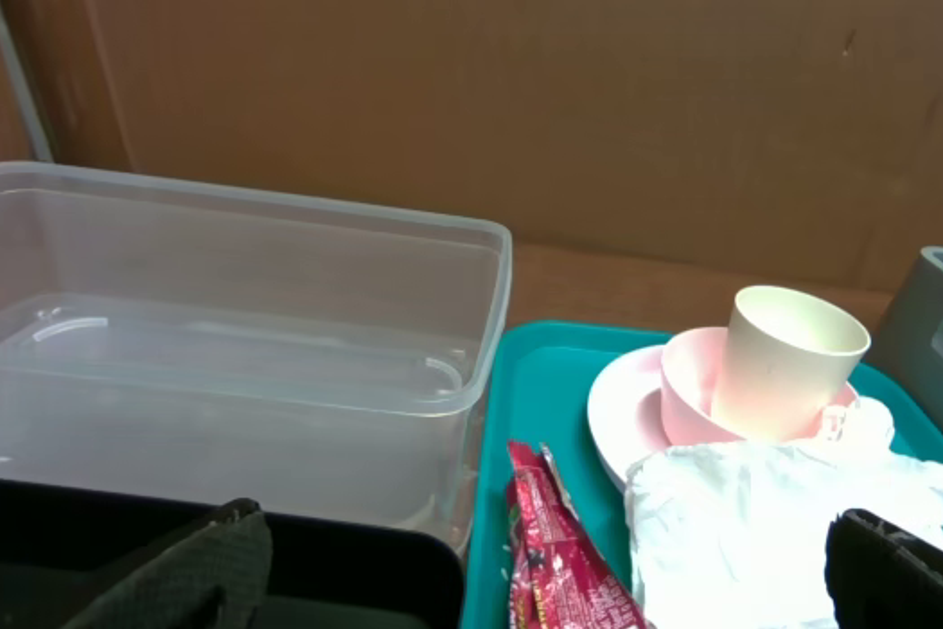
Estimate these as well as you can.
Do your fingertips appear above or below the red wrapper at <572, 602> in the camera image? above
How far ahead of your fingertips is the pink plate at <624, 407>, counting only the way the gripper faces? 24.1 centimetres
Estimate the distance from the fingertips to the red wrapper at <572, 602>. 17.7 centimetres
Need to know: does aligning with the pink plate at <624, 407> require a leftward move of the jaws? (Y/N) N
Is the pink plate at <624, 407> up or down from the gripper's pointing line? down
